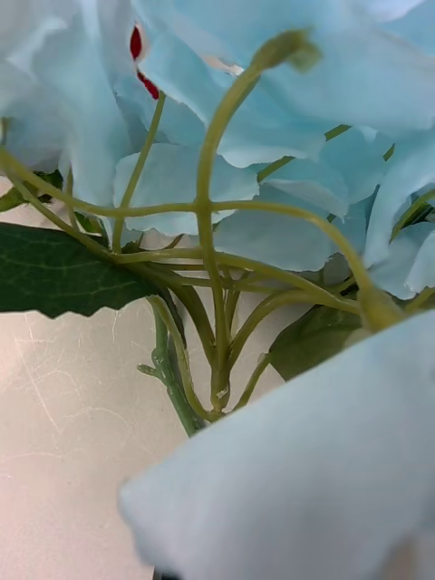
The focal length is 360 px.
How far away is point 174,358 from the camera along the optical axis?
0.447 ft

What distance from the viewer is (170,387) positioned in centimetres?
13.4

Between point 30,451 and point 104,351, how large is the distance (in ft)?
0.191

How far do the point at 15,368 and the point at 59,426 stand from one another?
0.033 metres

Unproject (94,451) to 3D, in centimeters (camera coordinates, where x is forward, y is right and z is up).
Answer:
(14.6, -5.0, -6.7)

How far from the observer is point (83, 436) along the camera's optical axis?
147mm

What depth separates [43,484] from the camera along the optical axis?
15.1 centimetres

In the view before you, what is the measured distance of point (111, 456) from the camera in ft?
0.471

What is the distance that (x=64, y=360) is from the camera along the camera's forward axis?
0.151m

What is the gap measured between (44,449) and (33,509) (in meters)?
0.027

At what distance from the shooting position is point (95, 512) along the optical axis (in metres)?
0.144

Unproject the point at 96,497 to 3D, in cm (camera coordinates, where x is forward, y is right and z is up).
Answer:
(14.4, -4.9, -8.5)

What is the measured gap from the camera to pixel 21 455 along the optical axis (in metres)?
0.155

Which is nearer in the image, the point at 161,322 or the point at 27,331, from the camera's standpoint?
the point at 161,322

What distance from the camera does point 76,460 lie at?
0.148 metres

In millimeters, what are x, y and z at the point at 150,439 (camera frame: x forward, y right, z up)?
(139, -25, -59)

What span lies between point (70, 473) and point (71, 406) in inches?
1.10

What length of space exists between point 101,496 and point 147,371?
0.184ft

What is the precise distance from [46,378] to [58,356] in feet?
0.037
